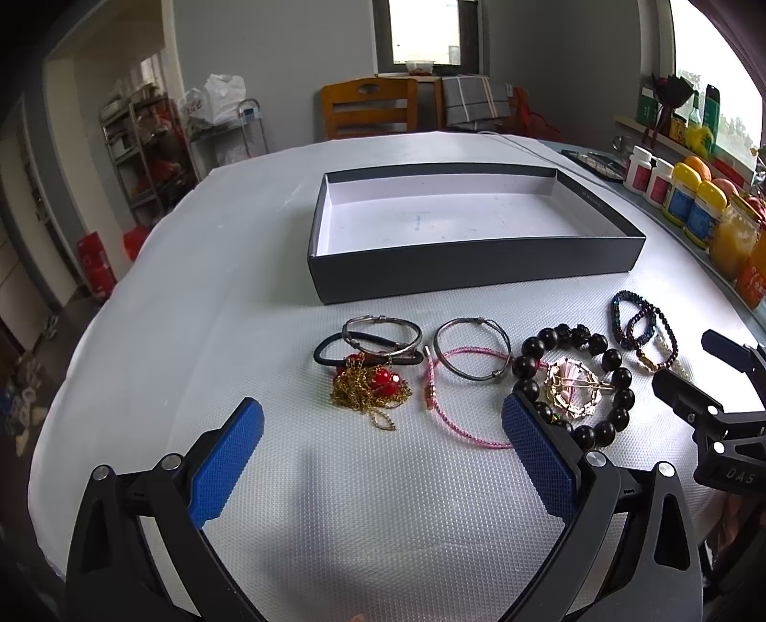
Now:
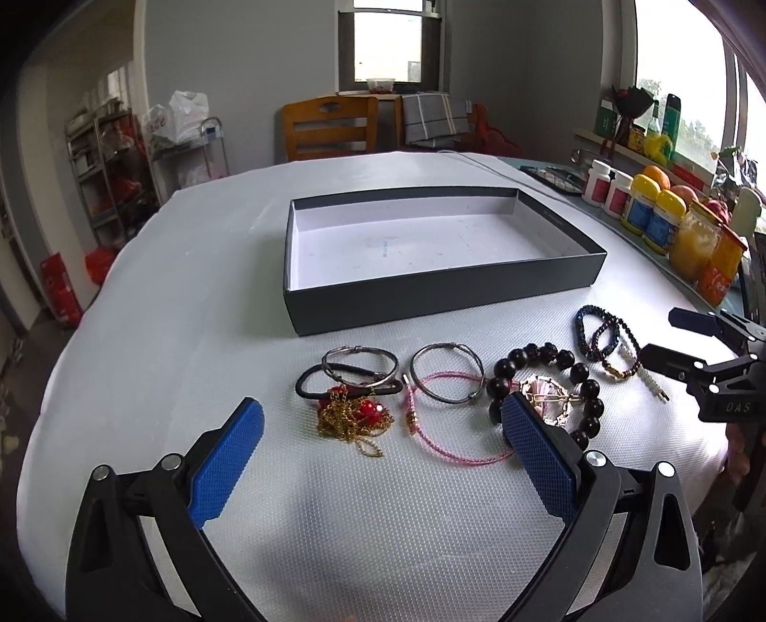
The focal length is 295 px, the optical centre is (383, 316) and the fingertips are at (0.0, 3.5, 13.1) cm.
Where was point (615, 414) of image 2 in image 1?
[647, 406]
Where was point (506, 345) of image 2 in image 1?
[537, 324]
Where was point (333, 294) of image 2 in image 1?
[358, 262]
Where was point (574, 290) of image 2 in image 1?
[611, 275]
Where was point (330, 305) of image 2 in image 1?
[355, 273]
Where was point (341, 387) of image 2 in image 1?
[358, 355]
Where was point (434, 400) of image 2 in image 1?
[456, 376]
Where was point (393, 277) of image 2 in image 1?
[422, 246]
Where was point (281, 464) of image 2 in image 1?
[292, 434]
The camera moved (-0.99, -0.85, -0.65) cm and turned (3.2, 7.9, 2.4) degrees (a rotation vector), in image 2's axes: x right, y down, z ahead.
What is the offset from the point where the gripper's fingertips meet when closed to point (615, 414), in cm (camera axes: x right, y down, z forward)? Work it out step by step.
Same point in image 1: (647, 406)
Lens distortion: too large to triangulate
Depth ≈ 14.8 cm
Right of the camera ≈ 16.1 cm
Down from the camera ≈ 6.8 cm
Offset = (right, down, depth) - fingertips = (16.1, 6.8, 14.8) - (0.0, 3.5, 13.1) = (16.1, 3.3, 1.7) cm
Between the fingers? no
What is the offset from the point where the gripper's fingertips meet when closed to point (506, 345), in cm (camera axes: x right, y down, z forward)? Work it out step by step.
Same point in image 1: (537, 324)
Lens distortion: too large to triangulate
Depth ≈ 19.7 cm
Right of the camera ≈ 8.8 cm
Down from the camera ≈ 2.1 cm
Offset = (right, down, depth) - fingertips = (8.8, 2.1, 19.7) - (0.0, 3.5, 13.1) = (8.8, -1.4, 6.6) cm
Between the fingers? no
